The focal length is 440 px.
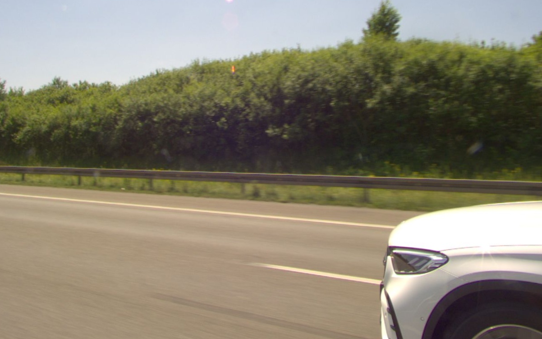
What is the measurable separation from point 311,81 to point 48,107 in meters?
25.3

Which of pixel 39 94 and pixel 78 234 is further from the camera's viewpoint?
pixel 39 94

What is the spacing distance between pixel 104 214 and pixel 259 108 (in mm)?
15166

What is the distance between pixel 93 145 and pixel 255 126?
13241 millimetres

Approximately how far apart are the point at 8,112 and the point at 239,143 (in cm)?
2297

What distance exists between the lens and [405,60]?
21986 mm

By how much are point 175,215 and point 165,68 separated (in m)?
31.1

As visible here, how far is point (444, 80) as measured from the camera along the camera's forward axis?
20.1m

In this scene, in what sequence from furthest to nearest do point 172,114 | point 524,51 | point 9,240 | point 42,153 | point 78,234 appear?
point 42,153, point 172,114, point 524,51, point 78,234, point 9,240

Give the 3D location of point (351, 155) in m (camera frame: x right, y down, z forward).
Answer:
(4.04, -0.69, 22.82)

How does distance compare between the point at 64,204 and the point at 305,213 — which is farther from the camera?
the point at 64,204

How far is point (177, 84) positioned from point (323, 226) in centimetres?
2273

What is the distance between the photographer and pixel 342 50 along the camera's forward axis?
2398cm

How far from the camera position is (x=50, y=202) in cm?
1228

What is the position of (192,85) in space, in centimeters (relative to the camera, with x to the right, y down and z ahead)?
(-505, -514, 2781)

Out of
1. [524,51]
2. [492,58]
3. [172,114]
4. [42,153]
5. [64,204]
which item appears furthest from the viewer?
[42,153]

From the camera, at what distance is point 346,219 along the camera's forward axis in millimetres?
9945

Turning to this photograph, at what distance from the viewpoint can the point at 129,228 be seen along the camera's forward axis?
8.53m

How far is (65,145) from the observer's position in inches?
1328

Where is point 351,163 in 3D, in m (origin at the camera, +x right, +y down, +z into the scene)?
(3.95, -0.31, 22.24)

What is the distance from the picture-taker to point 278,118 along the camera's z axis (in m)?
23.8

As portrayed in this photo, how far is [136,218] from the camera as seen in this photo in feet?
31.4

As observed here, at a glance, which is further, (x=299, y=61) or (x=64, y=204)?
(x=299, y=61)
